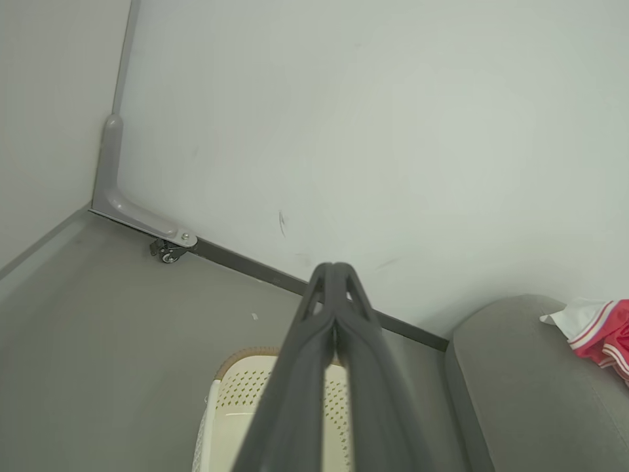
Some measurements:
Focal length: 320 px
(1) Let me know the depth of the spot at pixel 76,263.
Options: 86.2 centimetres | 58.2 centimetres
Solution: 58.2 centimetres
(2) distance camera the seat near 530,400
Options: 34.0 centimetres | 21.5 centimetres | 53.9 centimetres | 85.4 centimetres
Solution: 53.9 centimetres
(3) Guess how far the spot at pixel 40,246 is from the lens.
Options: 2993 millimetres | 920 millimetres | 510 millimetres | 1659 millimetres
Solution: 510 millimetres
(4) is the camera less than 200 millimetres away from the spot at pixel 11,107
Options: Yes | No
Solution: No
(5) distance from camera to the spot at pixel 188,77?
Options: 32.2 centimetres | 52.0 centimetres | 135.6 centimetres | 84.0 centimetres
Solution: 52.0 centimetres
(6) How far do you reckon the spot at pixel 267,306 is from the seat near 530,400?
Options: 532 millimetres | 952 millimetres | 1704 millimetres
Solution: 532 millimetres
